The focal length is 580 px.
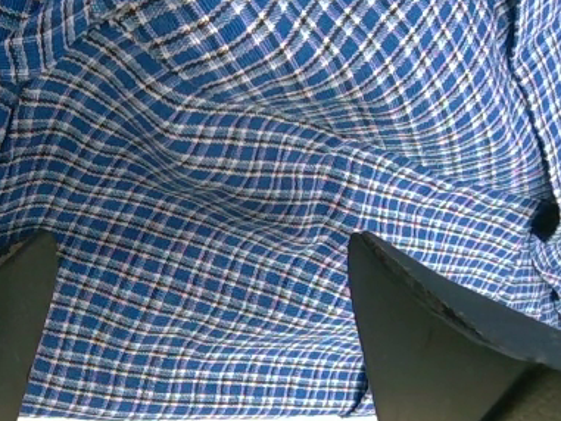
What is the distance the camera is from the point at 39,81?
109 mm

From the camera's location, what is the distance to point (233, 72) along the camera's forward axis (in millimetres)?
109

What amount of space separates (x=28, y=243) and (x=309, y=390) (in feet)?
0.40

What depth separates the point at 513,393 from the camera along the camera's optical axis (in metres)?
0.07

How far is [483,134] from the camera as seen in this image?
162mm

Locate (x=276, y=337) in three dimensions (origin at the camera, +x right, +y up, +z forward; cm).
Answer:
(-0.2, -4.1, 19.0)

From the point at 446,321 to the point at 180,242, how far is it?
89 millimetres

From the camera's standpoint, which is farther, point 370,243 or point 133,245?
point 133,245

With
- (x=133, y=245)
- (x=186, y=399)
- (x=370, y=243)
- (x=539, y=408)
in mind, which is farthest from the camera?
(x=186, y=399)

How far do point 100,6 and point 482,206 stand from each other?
154mm

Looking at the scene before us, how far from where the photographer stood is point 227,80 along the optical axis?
112 mm

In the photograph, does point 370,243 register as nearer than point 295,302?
Yes

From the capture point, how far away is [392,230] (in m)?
0.19

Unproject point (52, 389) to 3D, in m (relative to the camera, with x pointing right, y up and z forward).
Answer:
(-0.065, -0.051, 0.161)

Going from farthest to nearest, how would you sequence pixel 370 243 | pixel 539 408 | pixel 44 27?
pixel 370 243, pixel 44 27, pixel 539 408

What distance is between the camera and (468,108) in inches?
6.00

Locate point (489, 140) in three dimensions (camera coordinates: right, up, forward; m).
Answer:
(0.058, 0.020, 0.166)

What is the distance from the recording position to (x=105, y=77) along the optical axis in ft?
0.36

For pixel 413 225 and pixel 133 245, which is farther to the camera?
pixel 413 225

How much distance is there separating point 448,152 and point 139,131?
8.8 cm

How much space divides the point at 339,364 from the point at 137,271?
9.3 centimetres

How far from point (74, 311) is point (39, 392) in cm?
2.5

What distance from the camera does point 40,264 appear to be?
0.442ft
